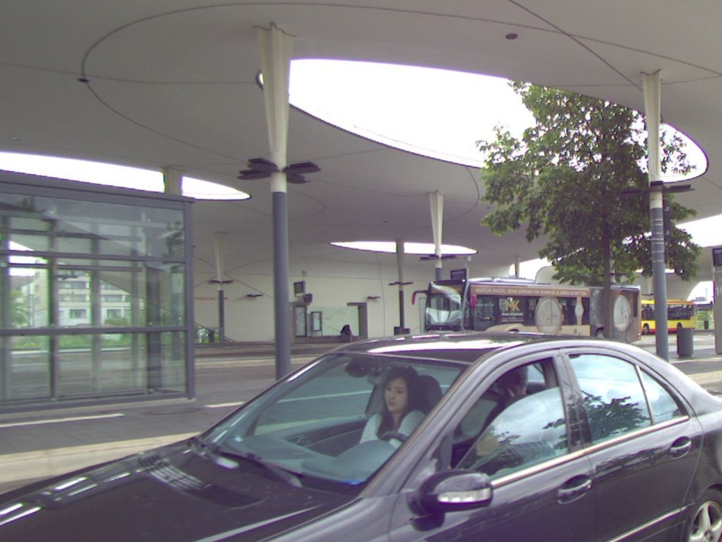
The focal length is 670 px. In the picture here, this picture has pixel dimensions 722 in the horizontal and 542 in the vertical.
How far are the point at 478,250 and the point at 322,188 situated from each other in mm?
28921

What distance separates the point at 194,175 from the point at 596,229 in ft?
53.5

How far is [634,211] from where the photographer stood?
62.7 ft

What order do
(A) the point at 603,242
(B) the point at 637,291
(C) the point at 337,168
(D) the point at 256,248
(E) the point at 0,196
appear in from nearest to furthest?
(E) the point at 0,196
(A) the point at 603,242
(C) the point at 337,168
(B) the point at 637,291
(D) the point at 256,248

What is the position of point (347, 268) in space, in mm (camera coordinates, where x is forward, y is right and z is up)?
(56878, -968, 130)

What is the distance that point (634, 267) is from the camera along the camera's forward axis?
2262 centimetres

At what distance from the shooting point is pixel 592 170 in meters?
19.7

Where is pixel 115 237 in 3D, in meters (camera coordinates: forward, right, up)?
(12.31, -4.20, 0.54)

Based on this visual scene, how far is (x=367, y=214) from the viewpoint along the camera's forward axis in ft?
116

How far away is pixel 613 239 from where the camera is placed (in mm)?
23158

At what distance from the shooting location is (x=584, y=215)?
74.1 feet

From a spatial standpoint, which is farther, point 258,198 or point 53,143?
point 258,198

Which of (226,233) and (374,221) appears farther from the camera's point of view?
(226,233)

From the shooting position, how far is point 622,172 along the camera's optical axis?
1894cm

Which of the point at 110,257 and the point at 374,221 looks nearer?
the point at 110,257

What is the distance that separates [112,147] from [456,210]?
17.3m

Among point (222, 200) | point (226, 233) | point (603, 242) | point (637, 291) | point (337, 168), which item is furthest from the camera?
point (226, 233)

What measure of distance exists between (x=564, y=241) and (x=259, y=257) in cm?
3238

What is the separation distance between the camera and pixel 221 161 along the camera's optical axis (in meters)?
24.7

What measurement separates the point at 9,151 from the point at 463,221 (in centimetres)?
2218

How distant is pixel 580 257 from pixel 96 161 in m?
18.1

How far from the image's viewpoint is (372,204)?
32621 millimetres

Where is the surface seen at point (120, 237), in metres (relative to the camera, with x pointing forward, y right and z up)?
(12.38, -4.14, 0.54)
